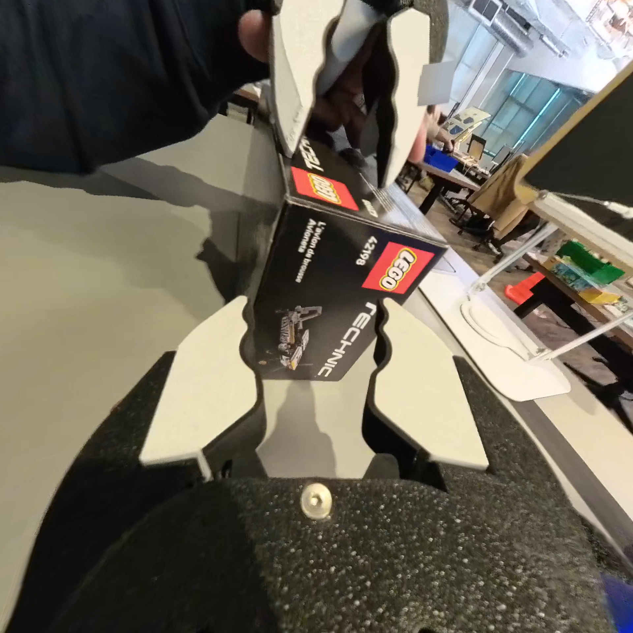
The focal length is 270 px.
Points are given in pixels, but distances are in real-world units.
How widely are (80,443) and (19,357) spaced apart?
0.225 feet

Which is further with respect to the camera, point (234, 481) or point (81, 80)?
point (81, 80)

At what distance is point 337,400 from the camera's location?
0.712ft

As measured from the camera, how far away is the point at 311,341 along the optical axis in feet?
0.58

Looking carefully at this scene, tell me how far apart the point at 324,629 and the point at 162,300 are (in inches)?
9.21

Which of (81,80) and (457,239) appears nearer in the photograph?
(81,80)

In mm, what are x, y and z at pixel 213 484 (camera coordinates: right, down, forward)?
(-20, 33, 52)

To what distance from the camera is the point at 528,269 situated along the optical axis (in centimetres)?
382.4

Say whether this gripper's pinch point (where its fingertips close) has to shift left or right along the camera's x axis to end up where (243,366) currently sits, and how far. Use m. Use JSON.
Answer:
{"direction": "left", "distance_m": 0.023}

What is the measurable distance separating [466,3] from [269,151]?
7932 mm

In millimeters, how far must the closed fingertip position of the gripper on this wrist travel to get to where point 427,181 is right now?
5549

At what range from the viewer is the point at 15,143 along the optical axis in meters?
0.23

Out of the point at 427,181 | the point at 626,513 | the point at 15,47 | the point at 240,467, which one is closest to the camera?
the point at 240,467

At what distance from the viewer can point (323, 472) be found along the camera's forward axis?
176 mm

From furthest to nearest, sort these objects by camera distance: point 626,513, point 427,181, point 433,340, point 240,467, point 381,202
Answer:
point 427,181 > point 626,513 > point 381,202 > point 433,340 > point 240,467

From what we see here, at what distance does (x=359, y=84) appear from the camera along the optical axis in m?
0.19

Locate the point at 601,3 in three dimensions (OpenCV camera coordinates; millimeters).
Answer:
(3963, -4357, 3697)

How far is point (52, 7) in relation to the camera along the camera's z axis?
192 mm

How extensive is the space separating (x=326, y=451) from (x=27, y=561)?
14.8 cm

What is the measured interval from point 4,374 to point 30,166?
0.772ft

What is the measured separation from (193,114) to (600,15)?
6838mm

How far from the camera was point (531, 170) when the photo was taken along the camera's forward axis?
39.2cm

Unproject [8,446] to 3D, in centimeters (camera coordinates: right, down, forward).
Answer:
(-15.2, 6.4, 13.1)

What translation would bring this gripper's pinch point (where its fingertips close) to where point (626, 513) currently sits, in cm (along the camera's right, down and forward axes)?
(28.8, 19.1, 10.2)

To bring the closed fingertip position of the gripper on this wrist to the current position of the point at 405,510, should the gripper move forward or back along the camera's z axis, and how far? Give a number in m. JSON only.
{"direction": "back", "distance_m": 0.095}

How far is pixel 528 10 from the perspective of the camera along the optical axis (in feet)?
13.62

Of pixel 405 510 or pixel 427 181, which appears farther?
pixel 427 181
